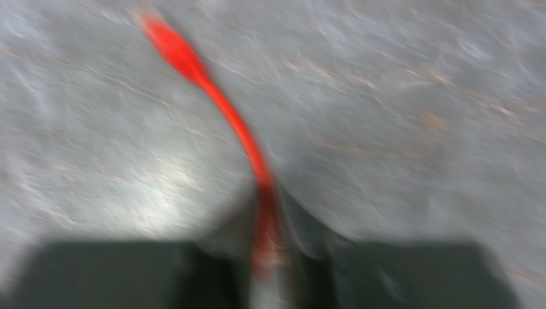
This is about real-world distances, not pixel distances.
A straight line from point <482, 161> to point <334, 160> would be 8.5 cm long.
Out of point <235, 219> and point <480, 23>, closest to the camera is point <235, 219>.
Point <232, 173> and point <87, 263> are 12.2 cm apart.
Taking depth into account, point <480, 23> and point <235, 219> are 17.4 cm apart.
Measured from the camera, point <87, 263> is 3.2 cm away.
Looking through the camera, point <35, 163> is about 15.3 cm away.
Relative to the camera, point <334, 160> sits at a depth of 15.5 cm.
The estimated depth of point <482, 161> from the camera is 15.7 cm.
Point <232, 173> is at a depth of 15.4 cm.
